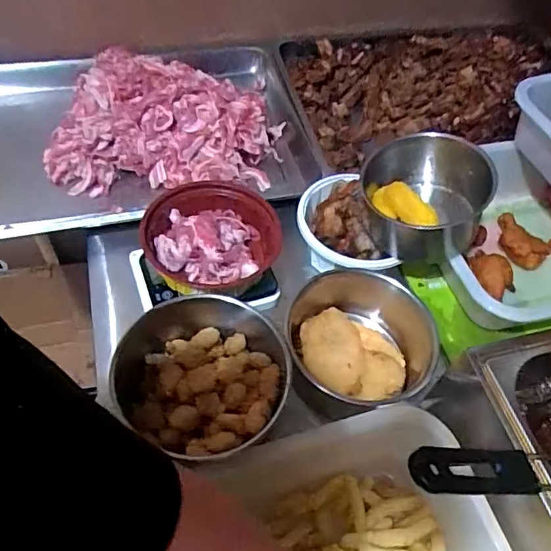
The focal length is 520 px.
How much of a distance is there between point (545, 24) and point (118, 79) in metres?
0.807

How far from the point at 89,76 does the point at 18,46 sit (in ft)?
0.775

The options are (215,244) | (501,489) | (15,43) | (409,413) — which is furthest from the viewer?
(15,43)

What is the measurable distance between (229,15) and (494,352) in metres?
0.616

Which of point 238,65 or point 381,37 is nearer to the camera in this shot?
point 381,37

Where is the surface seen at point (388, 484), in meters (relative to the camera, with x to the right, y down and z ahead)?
(0.119, 0.219, 0.545)

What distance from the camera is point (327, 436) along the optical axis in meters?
0.536

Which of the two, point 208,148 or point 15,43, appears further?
point 15,43

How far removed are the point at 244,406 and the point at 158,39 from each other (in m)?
0.692

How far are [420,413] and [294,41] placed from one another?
26.63 inches

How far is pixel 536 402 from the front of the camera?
0.562m

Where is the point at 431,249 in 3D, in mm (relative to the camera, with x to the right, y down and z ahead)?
(187, -31, 624)

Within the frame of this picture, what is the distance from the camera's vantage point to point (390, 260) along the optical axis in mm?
669

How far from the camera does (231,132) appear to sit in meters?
0.800

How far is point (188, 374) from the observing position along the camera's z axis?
1.853ft

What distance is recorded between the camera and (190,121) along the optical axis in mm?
791

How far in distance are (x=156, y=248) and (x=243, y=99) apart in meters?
0.294

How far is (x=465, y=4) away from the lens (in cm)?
94.9

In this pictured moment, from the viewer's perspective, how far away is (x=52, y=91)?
2.870 feet

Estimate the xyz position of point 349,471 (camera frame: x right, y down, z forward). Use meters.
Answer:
(0.077, 0.205, 0.545)

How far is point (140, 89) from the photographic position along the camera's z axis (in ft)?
2.857

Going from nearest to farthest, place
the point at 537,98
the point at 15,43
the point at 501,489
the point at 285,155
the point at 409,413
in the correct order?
the point at 501,489 → the point at 409,413 → the point at 537,98 → the point at 285,155 → the point at 15,43
